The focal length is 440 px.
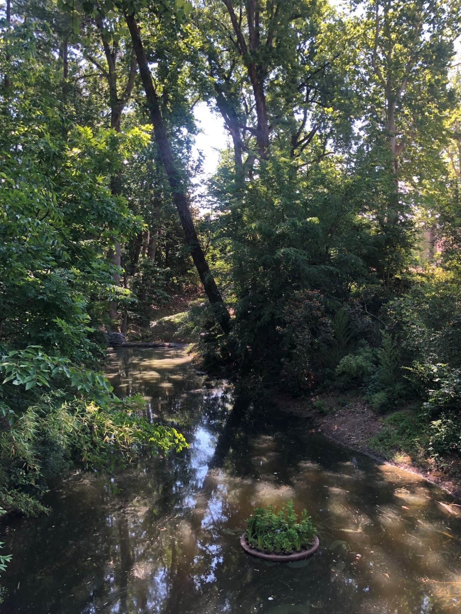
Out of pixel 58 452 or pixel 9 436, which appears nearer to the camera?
pixel 9 436

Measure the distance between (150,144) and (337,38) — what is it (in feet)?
32.3

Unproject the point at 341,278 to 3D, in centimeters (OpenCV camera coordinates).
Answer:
(297, -77, 1167)

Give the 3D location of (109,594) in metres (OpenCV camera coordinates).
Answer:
(-1.14, 2.71, 4.16)

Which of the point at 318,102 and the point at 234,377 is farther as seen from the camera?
the point at 318,102

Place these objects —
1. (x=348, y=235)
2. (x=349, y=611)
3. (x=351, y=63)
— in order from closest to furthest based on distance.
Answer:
(x=349, y=611) → (x=348, y=235) → (x=351, y=63)

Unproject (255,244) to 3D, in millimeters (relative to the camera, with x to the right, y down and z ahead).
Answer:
(668, -1676, 11883)

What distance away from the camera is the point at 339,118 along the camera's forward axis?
18573 mm

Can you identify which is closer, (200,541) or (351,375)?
(200,541)

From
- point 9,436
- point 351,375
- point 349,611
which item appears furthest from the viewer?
point 351,375

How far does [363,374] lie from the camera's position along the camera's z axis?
9.77 meters

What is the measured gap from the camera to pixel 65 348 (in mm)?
3701

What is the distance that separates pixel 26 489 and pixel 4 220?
374cm

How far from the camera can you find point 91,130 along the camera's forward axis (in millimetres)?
5297

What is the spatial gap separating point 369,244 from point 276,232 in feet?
11.1

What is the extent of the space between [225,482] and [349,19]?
18660 mm

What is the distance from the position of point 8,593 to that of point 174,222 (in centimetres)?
1925

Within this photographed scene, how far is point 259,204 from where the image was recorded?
460 inches

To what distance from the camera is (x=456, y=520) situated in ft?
17.1

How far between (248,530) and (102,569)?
5.22 ft

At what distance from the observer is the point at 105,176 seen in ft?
17.6

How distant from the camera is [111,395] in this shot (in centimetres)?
356

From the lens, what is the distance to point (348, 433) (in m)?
8.48
